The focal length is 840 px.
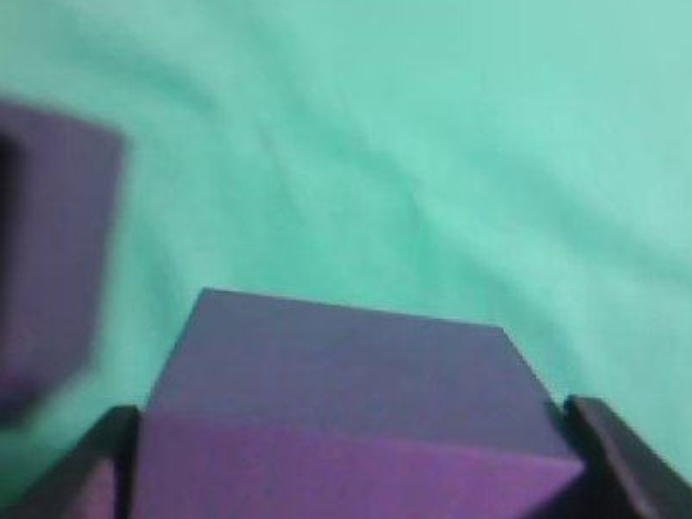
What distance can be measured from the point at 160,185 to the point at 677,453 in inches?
8.46

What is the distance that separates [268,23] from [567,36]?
11.1 centimetres

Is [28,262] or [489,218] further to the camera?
[489,218]

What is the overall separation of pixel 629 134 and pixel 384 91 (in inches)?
3.70

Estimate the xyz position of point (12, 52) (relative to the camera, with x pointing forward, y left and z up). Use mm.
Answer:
(275, 109, 68)

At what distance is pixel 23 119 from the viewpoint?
0.202 m

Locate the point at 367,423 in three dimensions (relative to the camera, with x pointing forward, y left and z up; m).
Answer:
(0.098, -0.002, -0.019)

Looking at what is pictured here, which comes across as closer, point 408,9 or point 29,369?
point 29,369

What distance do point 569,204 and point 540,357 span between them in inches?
2.26

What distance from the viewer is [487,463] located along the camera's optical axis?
0.097 meters

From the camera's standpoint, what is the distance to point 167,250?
297 mm

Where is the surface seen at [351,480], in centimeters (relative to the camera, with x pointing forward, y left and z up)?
(9.6, -0.1, -2.5)

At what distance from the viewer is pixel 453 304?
0.298 m

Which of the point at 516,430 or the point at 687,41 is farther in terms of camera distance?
the point at 687,41

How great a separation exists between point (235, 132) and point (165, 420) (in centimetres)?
19.8

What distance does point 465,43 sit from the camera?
30.2 cm

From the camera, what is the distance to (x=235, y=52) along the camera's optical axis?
27.8 cm

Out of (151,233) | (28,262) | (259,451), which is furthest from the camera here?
(151,233)

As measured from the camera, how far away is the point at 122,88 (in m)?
0.278

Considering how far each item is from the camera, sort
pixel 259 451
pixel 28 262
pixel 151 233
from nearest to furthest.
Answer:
pixel 259 451 → pixel 28 262 → pixel 151 233

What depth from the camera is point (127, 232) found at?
0.290 m

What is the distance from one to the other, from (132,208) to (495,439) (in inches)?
8.39

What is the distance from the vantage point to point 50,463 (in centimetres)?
30.2
